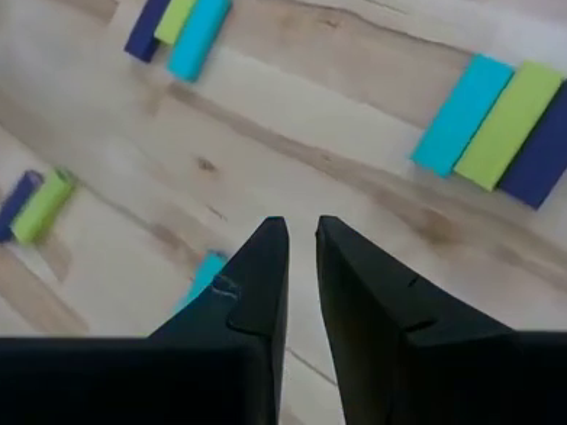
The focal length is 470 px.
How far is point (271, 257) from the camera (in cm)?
8.2
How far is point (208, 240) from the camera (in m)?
0.366
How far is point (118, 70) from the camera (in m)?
0.431
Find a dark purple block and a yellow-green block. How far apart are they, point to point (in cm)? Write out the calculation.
Dark purple block: pixel (141, 47), depth ~ 40.5 cm
Yellow-green block: pixel (531, 90), depth ~ 26.9 cm
Gap in the image plane ~ 26.5 cm
Depth gap = 40.5 - 26.9 = 13.6 cm
Total distance = sqrt(gap in the image plane**2 + depth gap**2) = sqrt(26.5**2 + 13.6**2) = 29.8 cm
